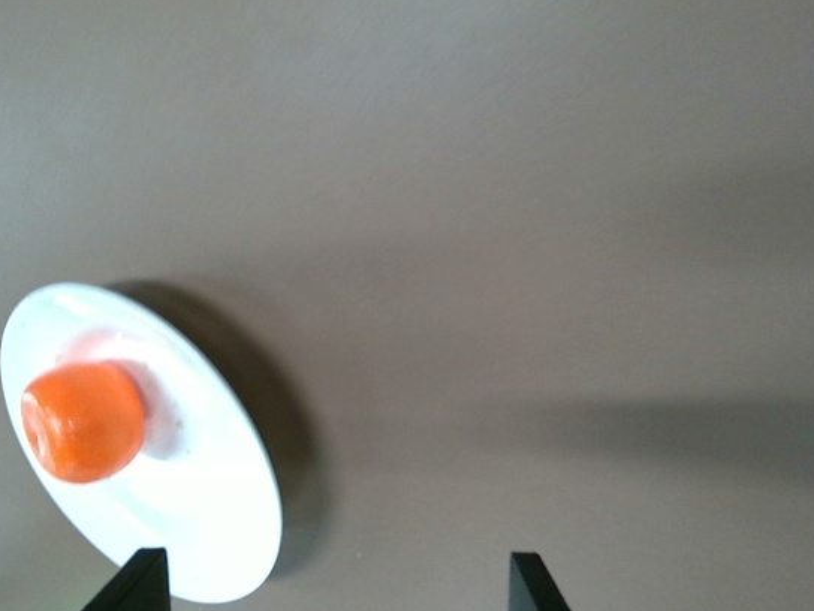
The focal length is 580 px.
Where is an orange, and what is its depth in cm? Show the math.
Pixel: (84, 412)
Edges: (67, 365), (104, 476)
Span in pixels = √((104 - 67)² + (476 - 365)²) = 117 px
True span ≈ 6.8 cm
Distance from the camera = focal length · true span / span in pixels = 580 · 6.8 / 117 = 33.7 cm
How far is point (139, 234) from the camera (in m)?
0.320
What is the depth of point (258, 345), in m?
0.313
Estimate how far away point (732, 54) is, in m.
0.177
